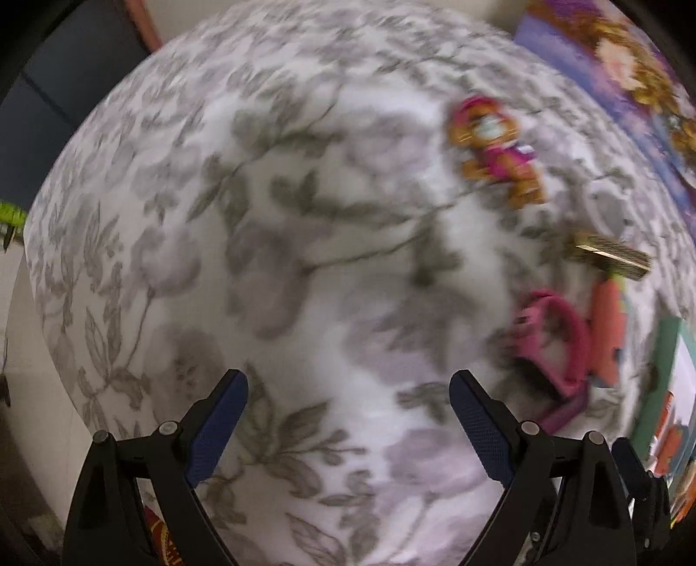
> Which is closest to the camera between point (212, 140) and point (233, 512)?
Point (233, 512).
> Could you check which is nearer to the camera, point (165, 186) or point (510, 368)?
Point (510, 368).
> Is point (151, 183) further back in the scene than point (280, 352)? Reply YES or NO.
YES.
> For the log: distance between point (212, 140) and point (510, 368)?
~250mm.
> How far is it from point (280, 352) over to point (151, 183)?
~169mm.
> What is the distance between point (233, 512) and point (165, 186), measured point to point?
~226mm.
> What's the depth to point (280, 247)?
~139mm.
